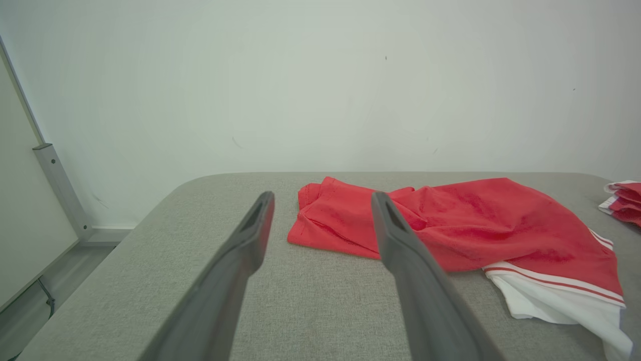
Operator: Give a pixel on any garment, and its distance along the optical axis in cm. Don't guess: give absent if it isn't shown.
Robot: (475, 220), 31.4 cm
Operator: Estimate depth: pixel (184, 283).
Robot: Close to 27.0 cm.
Operator: Pixel (302, 271) is how far from the camera?
Robot: Depth: 28.1 cm.
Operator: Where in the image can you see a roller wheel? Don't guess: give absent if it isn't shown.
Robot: absent
